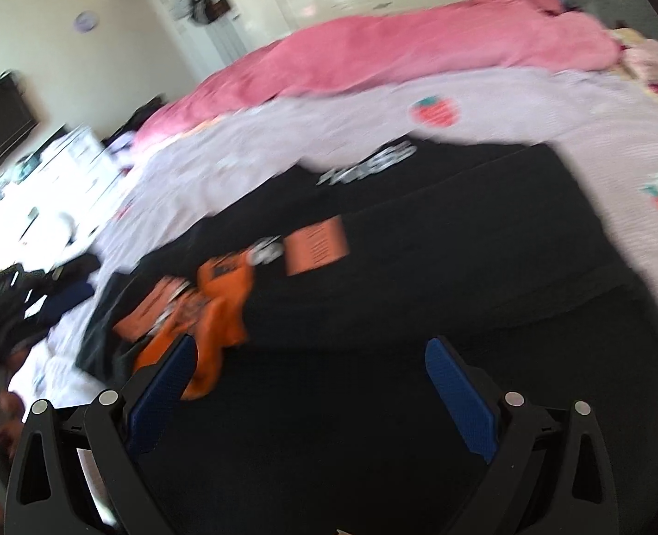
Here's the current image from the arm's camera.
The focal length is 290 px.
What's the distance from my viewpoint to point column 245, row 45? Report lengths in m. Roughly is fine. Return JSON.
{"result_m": 2.34}
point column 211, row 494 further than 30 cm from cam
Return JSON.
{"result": false}
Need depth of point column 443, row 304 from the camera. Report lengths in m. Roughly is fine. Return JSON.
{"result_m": 0.16}
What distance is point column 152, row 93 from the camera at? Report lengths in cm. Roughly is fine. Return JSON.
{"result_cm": 195}
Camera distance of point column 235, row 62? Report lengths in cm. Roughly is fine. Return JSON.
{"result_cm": 115}
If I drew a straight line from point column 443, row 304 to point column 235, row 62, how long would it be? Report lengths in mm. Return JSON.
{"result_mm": 1581}
